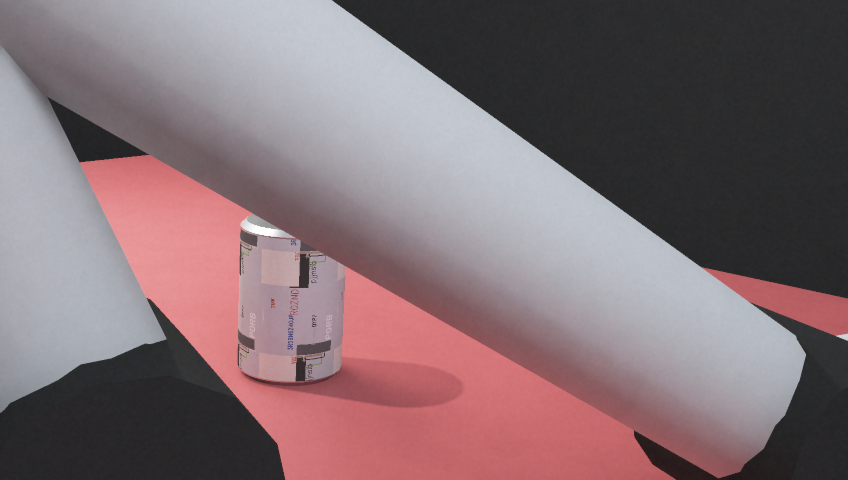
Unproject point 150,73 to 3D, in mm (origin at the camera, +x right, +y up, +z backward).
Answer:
(-75, 46, -303)

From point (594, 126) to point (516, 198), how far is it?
11.278 feet

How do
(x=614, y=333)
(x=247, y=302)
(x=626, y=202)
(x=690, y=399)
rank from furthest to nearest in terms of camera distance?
(x=626, y=202), (x=247, y=302), (x=690, y=399), (x=614, y=333)

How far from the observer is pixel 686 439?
445 mm

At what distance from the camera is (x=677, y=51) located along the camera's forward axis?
357.7cm

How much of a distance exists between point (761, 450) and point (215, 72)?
0.917ft

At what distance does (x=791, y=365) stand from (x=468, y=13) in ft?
11.506

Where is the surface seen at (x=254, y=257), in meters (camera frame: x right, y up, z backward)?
(-0.114, -0.012, -0.740)

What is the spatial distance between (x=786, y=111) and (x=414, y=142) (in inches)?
131.87

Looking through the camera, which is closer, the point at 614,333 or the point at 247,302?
the point at 614,333

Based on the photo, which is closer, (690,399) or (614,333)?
(614,333)

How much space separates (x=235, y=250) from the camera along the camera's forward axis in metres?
1.113

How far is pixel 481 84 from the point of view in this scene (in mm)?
3886

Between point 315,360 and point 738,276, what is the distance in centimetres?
55.1

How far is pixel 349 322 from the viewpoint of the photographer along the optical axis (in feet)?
2.968

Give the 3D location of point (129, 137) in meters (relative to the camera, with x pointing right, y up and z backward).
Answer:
(-0.087, 0.030, -0.325)

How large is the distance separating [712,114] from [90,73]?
11.294 ft

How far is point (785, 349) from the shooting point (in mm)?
456

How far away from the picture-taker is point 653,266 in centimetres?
40.9

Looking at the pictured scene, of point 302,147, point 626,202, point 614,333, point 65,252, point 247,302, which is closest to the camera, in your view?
point 65,252

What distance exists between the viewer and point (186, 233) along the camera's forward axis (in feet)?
3.843

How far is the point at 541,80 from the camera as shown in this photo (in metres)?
3.790

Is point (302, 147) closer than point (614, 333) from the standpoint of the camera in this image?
Yes
